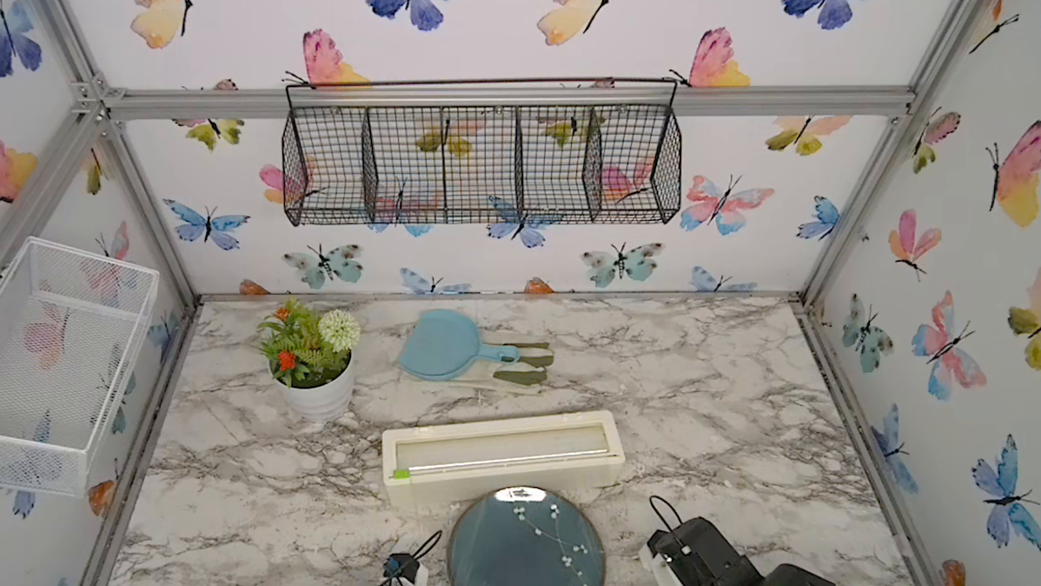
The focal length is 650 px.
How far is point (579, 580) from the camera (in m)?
0.883
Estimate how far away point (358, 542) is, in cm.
92.9
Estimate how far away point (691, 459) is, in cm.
101.7
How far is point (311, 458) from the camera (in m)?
1.017
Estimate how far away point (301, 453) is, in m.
1.024
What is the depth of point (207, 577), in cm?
89.8
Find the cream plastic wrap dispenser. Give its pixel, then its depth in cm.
(447, 460), 93.3 cm
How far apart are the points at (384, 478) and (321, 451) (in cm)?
16.3
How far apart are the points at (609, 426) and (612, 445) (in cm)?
3.5
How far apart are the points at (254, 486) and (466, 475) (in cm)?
32.7
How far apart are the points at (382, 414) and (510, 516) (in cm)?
27.4
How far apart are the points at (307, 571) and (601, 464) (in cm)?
43.7
